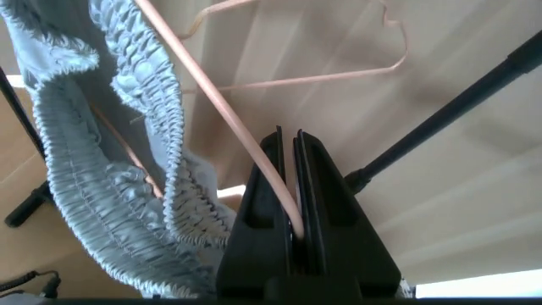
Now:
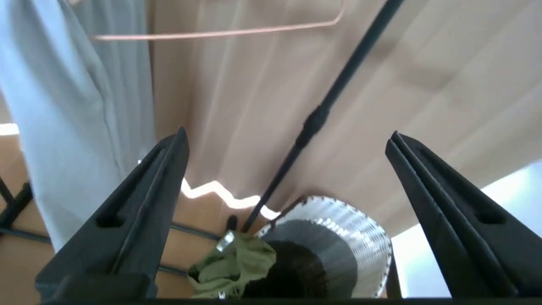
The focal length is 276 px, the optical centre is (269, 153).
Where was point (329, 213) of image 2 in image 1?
hidden
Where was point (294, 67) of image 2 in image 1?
[344, 103]
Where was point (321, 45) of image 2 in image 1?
[379, 86]
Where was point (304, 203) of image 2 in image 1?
hidden
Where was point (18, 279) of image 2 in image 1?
[49, 250]
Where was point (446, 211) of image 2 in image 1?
on the gripper
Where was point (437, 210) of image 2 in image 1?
on the gripper
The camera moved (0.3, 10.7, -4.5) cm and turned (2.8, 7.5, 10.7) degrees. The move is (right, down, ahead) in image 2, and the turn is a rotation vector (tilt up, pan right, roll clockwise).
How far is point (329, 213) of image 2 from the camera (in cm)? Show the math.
Same point in image 1: hidden, so can't triangulate
Depth by eye ≈ 86.0 cm
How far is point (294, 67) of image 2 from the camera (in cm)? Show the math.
Same point in image 1: (344, 103)
Lens distortion: small
With the camera's turn undone = (344, 103) rotated by (-2.8, -7.5, -10.7) degrees = (297, 108)
Shift in y = 108 - 67 = 41 px
Pixels from centre = 108 - 153 = -45 px
Depth = (focal length * move down - pixels from centre * move ahead) / shift = (276 * 10.7 - (-45) * (-4.5)) / 41 = (2953.2 - 202.5) / 41 = 2750.7 / 41 = 67.1 cm
